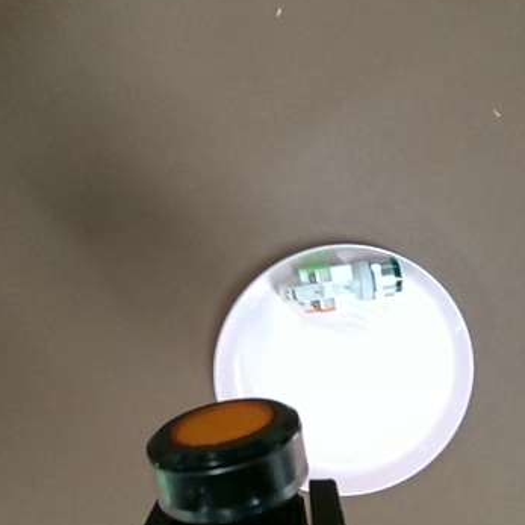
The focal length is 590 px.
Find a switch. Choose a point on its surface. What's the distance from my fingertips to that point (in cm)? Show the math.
Where the fingertips would meet: pixel (250, 509), depth ≈ 16.4 cm
Switch: pixel (227, 463), depth ≈ 11.8 cm
Forward = object depth − fingertip depth = 11.8 − 16.4 = -4.6 cm
Right of the fingertips ≈ -0.2 cm
Down from the fingertips ≈ -2.6 cm
Straight-line distance = √(forward² + right² + down²) = √((-4.6)² + (-0.2)² + (-2.6)²) = 5.3 cm
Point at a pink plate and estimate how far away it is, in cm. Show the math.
Location: (409, 416)
Opposite edges: (254, 280), (449, 440)
Size in the image = √((449 − 254)² + (440 − 280)²) = 252 px
Real size ≈ 18.5 cm
Distance from the camera = focal length × real size ÷ size in the image = 590 × 18.5 ÷ 252 = 43.3 cm
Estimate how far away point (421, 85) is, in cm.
40.5
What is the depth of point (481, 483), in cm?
44.8
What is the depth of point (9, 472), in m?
0.435
